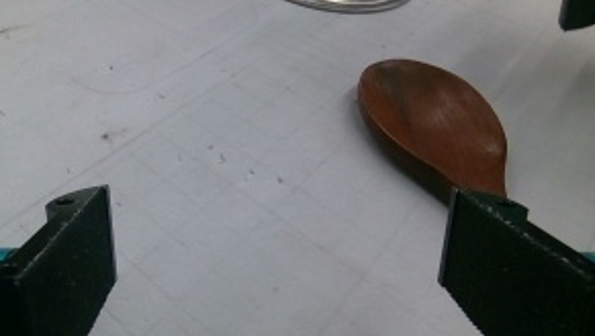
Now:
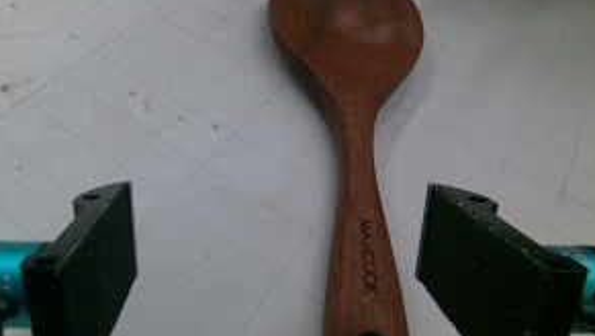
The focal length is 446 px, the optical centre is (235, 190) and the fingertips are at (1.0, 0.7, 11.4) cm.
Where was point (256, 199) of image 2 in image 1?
[316, 244]
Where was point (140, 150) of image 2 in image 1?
[217, 196]
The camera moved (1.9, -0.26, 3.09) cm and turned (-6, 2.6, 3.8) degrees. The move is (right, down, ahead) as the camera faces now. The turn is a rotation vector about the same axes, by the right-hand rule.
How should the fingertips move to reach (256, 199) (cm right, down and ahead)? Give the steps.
Match in image 1: (316, 244)
Lens distortion: small
Without the rotation = (316, 244) rotated by (6, -2.6, -3.8) degrees = (297, 192)
Shift in x = 297 − 256 = 41 px
Pixels from centre = 297 − 235 = 62 px
Depth = (focal length × move right − pixels from centre × move ahead) ÷ shift = (446 × 1.9 − 62 × 3.09) ÷ 41 = (847.4 − 191.58) ÷ 41 = 655.82 ÷ 41 = 16.0 cm
Right of the camera = (x − centre x) × depth ÷ focal length = (256 − 235) × 16.0 ÷ 446 = 0.8 cm
Down from the camera = (y − centre y) × depth ÷ focal length = (199 − 190) × 16.0 ÷ 446 = 0.3 cm
From the fingertips = (right, down, depth) − fingertips = (0.8, 0.3, 16.0) − (1.0, 0.7, 11.4) = (-0.2, -0.4, 4.6) cm
Would the fingertips close on that exact spot? no
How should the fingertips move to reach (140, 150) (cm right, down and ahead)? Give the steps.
Match in image 1: (217, 196)
Lens distortion: small
Without the rotation = (217, 196) rotated by (6, -2.6, -3.8) degrees = (195, 151)
Shift in x = 195 − 140 = 55 px
Pixels from centre = 195 − 235 = -40 px
Depth = (focal length × move right − pixels from centre × move ahead) ÷ shift = (446 × 1.9 − (-40) × 3.09) ÷ 55 = (847.4 − (-123.6)) ÷ 55 = 971 ÷ 55 = 17.7 cm
Right of the camera = (x − centre x) × depth ÷ focal length = (140 − 235) × 17.7 ÷ 446 = -3.8 cm
Down from the camera = (y − centre y) × depth ÷ focal length = (150 − 190) × 17.7 ÷ 446 = -1.6 cm
From the fingertips = (right, down, depth) − fingertips = (-3.8, -1.6, 17.7) − (1.0, 0.7, 11.4) = (-4.8, -2.3, 6.3) cm
Would the fingertips close on that exact spot? no
